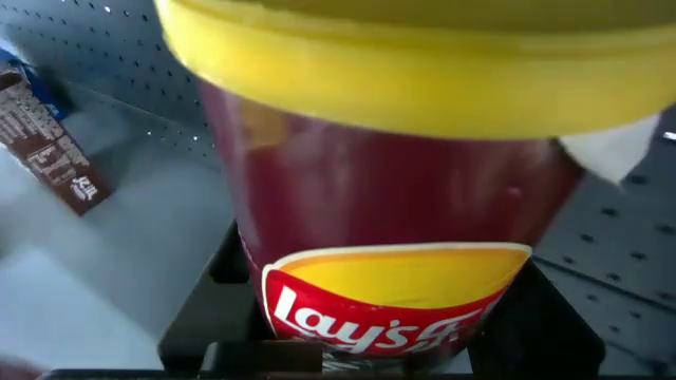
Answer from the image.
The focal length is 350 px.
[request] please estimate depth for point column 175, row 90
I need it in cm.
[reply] Maybe 34.3 cm.
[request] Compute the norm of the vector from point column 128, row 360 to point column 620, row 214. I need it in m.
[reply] 0.361 m or so.
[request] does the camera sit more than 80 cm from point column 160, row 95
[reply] Nope
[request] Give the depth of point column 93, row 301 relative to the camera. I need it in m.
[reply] Roughly 0.316 m.
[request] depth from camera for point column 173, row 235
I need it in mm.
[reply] 363 mm from the camera.
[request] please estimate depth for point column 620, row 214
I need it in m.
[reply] About 0.196 m.
